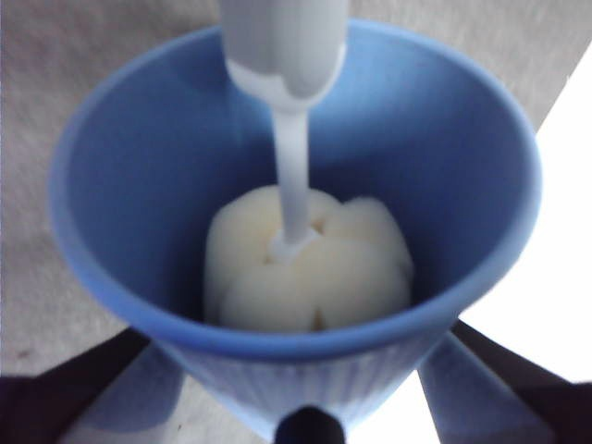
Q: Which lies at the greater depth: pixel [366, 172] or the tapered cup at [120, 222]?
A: pixel [366, 172]
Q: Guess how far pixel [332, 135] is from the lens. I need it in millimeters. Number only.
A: 111
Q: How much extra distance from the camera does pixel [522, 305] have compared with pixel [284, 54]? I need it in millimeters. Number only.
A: 604
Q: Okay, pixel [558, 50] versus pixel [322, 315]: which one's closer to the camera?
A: pixel [322, 315]
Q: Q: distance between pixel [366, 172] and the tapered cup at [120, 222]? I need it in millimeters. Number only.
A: 64
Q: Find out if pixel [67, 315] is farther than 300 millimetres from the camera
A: No.
